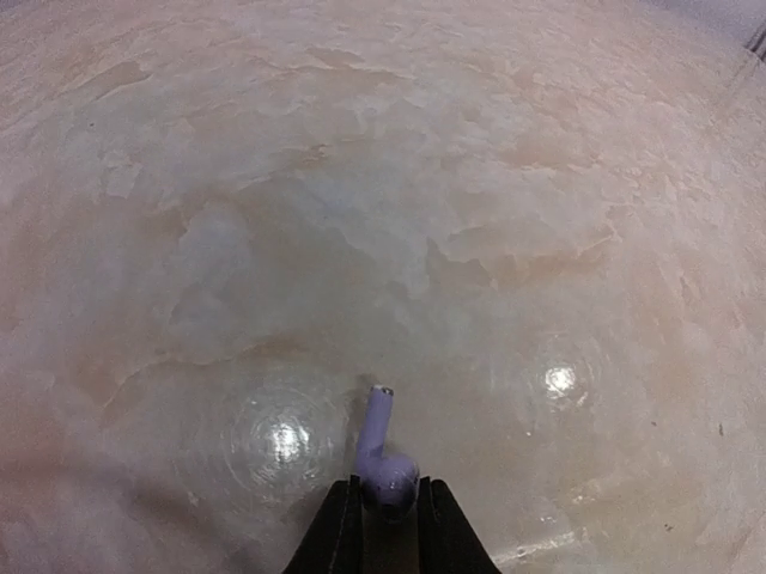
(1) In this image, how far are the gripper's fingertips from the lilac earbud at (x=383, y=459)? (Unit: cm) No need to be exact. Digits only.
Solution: 1
